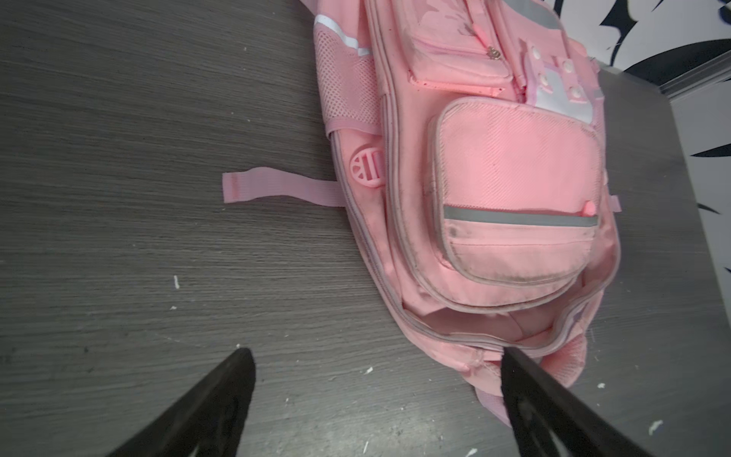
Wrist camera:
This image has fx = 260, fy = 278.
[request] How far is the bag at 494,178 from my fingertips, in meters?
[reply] around 0.182m
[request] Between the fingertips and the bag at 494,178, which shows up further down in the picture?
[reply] the fingertips
